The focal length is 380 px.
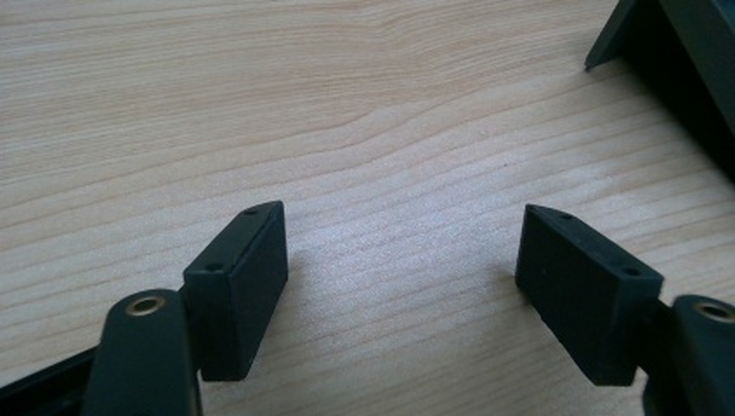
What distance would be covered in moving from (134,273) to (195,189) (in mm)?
30

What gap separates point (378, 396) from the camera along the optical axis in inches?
3.68

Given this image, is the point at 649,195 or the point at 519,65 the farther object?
the point at 519,65

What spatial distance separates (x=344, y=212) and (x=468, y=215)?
39mm

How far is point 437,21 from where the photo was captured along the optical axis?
0.16m

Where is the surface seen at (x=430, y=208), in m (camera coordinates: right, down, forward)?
(0.021, 0.000, 0.119)

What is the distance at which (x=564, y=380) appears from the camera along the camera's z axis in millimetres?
96

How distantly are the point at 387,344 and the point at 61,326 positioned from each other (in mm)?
88

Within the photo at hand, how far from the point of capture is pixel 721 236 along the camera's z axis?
0.376 ft

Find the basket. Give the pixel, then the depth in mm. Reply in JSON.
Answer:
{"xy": [666, 59], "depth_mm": 153}

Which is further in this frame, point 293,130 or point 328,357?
point 293,130

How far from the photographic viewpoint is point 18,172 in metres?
0.12

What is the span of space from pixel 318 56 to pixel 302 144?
0.04 m

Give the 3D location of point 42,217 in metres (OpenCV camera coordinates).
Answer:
(-0.100, 0.003, 0.115)

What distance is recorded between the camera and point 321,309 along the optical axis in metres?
0.10

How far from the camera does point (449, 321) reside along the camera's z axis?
0.337 feet

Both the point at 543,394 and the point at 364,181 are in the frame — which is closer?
the point at 543,394

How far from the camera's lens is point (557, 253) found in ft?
0.26
